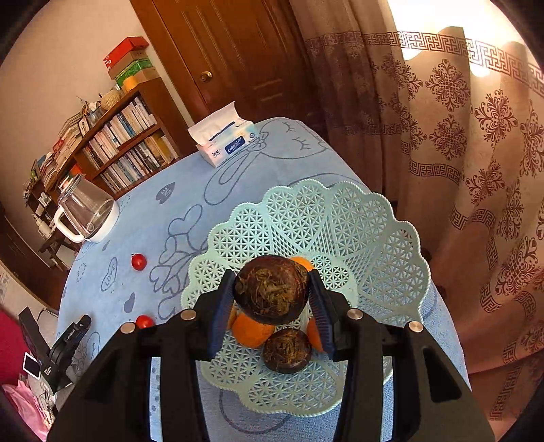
Q1. Could you tell me how far apart the dark brown fruit near (x=271, y=289) and the pale green lattice basket near (x=374, y=238) really are? Give it in inches. Tell me briefly.
A1. 5.0 inches or so.

Q2. what depth is the dark brown fruit near (x=271, y=289) at
Give it in inches. Tell me briefly.
A2. Its depth is about 4.0 inches.

Q3. Tell me the distance from the viewpoint to the pale green lattice basket near (x=374, y=238). Give it in inches. Tell me briefly.
A3. Roughly 7.1 inches from the viewpoint.

Q4. In this picture, how far from the camera is point (x=140, y=367)? Give it in inches. Tell me briefly.
A4. It's about 2.1 inches away.

